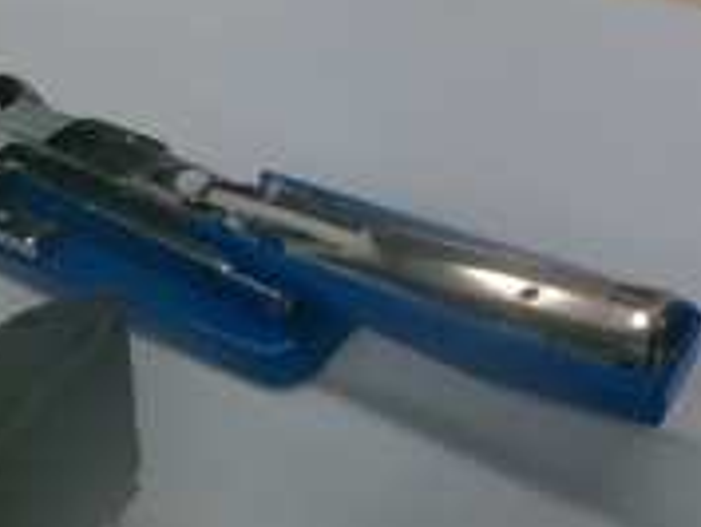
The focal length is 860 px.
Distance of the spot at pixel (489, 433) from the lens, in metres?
Approximately 0.187 m

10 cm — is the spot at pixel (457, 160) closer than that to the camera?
Nope

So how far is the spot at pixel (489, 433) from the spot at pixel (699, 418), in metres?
Approximately 0.046 m

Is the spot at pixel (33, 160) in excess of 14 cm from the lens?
Yep

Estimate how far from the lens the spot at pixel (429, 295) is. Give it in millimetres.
Approximately 174 mm

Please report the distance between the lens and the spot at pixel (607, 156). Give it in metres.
Approximately 0.255 m

